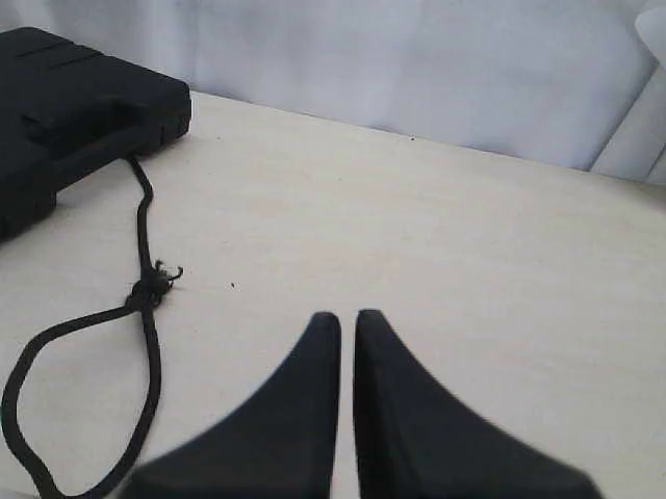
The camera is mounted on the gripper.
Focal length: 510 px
- depth separation the knot at 152,288 to point 231,159: 18.9 centimeters.
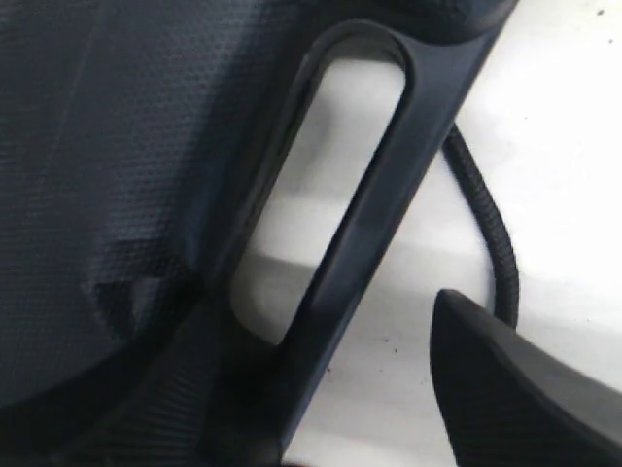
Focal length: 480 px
- depth separation point 44,413 to the case at 117,174: 4.1 centimeters.
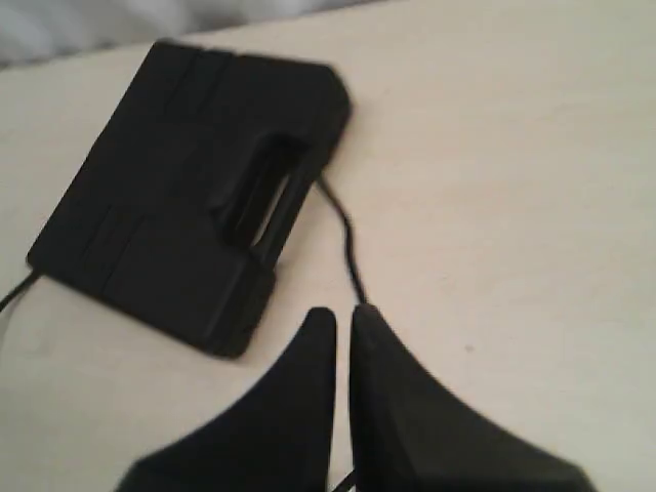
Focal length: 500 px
- depth separation point 608,322 to point 438,191: 8.1 centimeters.
